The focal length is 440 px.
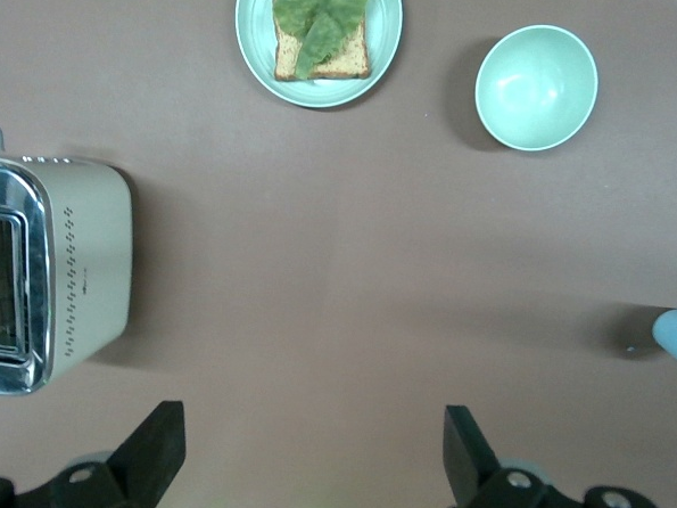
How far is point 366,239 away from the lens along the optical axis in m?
0.591

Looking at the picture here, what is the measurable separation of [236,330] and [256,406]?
4.70 inches

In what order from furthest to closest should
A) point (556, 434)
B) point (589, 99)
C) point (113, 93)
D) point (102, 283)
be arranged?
1. point (556, 434)
2. point (113, 93)
3. point (102, 283)
4. point (589, 99)

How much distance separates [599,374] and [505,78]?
420mm

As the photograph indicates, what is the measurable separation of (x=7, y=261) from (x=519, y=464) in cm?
71.0

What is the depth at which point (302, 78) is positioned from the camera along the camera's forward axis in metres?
0.531

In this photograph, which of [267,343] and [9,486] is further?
[267,343]

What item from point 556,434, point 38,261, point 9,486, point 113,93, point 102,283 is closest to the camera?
point 9,486

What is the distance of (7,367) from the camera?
459 millimetres

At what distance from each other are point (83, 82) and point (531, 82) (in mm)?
566

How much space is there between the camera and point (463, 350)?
0.611 metres

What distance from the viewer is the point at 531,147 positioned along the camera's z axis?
20.27 inches

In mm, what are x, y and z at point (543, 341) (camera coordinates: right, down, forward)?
(283, 120, 602)

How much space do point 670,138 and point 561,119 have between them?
0.501 ft

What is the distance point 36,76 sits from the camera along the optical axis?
1.896 feet

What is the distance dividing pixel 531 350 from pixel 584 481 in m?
0.225

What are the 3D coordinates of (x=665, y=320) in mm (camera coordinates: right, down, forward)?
(428, 87, 567)

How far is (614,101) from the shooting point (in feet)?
1.770

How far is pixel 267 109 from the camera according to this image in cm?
56.9

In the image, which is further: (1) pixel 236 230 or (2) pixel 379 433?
(2) pixel 379 433

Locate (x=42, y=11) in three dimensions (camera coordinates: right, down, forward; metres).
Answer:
(-0.374, -0.306, 0.563)

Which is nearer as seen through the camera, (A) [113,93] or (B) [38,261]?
(B) [38,261]

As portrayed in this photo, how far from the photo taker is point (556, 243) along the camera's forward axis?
57.6 cm
